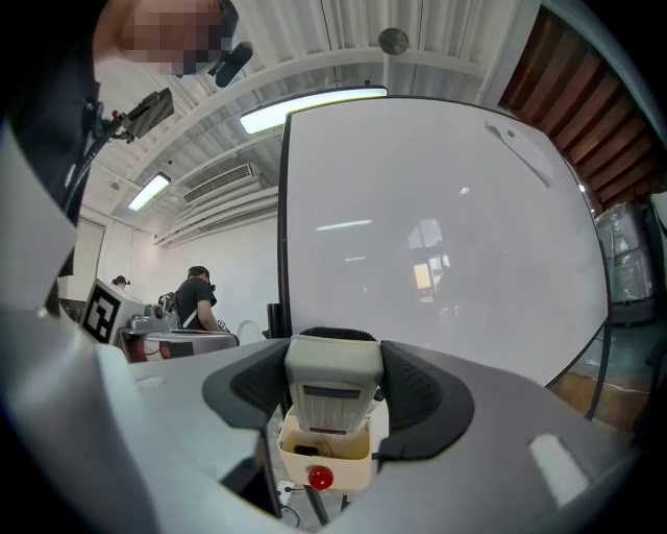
Is it pixel <317, 280> or pixel <367, 121> that's closer to the camera? Use a full sentence.
=> Pixel <317, 280> and pixel <367, 121> differ in depth, and the closer of them is pixel <317, 280>.
I need to know which is nearer the camera, pixel <311, 386> or pixel <366, 297>. Use a full sentence.
=> Weighing pixel <311, 386> against pixel <366, 297> for camera distance, the nearer is pixel <311, 386>.
Give an estimate of the distance between pixel <317, 280> and pixel <311, 386>. In centimeters, please. Use a full sentence.
=> Going straight from pixel <317, 280> to pixel <311, 386> covers 18.8 cm.
Which is nearest the camera out of pixel <197, 262> and pixel <379, 207>? Use a full sentence.
=> Of the two, pixel <197, 262> and pixel <379, 207>, the one nearest the camera is pixel <379, 207>.
From where this photo was taken, how far away is pixel <249, 223> (centimeters)? Use a full sentence.
=> The camera sees pixel <249, 223> at a depth of 250.2 cm.
